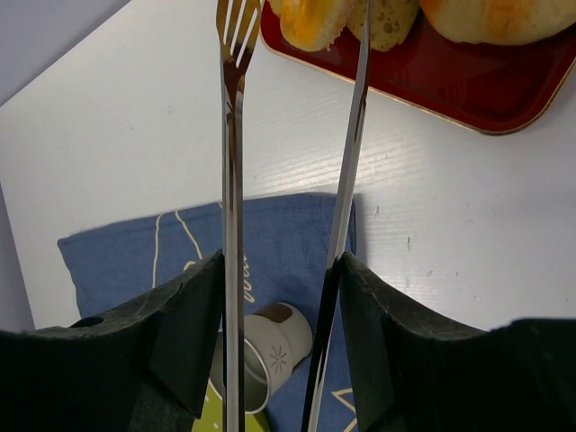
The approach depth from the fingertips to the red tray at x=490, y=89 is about 13.3 cm.
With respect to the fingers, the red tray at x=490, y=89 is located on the right.
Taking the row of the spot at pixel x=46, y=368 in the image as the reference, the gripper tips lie above it.
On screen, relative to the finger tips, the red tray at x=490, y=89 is higher.
